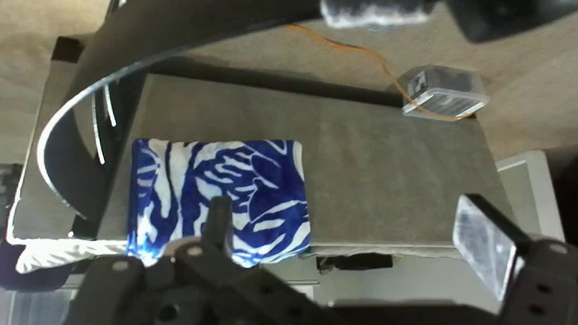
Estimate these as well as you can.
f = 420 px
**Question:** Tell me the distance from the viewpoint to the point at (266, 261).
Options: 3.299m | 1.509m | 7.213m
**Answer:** 1.509m

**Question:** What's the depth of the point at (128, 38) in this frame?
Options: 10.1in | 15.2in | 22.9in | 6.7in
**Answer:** 6.7in

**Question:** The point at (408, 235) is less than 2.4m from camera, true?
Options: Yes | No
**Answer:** Yes

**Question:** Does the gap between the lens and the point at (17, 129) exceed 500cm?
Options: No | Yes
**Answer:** No

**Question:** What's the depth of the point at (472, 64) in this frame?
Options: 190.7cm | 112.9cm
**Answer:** 190.7cm

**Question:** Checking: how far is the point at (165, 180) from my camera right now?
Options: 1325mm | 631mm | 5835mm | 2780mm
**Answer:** 1325mm

